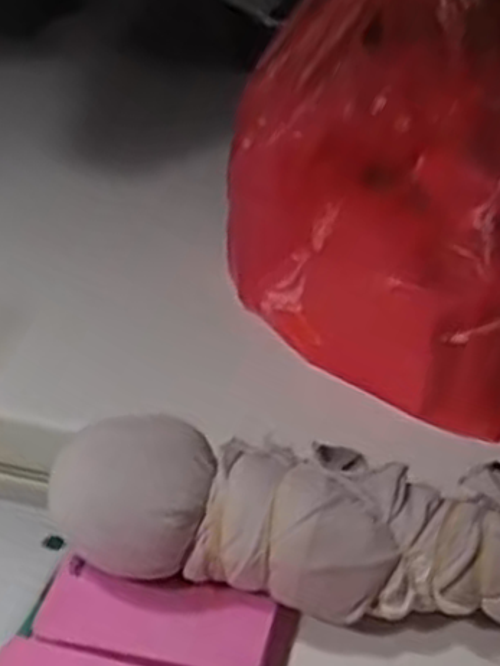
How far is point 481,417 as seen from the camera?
50.7cm

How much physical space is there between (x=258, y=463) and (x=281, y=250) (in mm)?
195

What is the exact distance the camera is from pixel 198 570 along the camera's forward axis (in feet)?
1.269

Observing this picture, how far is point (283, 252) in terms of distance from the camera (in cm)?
56.8

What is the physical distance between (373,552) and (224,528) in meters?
0.055

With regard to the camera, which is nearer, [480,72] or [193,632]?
[193,632]

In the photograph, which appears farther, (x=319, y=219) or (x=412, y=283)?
(x=319, y=219)

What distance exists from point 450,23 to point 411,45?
2.4 centimetres

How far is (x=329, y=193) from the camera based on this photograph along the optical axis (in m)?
0.542

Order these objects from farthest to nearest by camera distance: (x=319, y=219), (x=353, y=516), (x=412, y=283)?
(x=319, y=219) → (x=412, y=283) → (x=353, y=516)

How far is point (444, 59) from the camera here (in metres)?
0.510

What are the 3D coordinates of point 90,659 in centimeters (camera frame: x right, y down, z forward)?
(-5.9, 11.9, 37.9)

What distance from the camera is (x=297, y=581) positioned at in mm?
378

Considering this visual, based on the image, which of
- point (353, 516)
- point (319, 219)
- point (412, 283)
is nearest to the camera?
point (353, 516)

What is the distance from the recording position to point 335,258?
0.529 meters

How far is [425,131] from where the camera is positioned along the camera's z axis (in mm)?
527

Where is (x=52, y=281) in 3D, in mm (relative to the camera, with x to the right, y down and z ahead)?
(-117, -30, 635)

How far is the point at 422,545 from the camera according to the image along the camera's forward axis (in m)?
0.387

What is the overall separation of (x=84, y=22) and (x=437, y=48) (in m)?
0.536

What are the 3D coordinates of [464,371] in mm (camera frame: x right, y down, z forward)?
(102, 18, 498)

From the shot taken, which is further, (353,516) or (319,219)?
(319,219)

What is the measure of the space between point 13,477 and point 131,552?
0.161 m

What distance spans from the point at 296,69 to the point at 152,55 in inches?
16.88
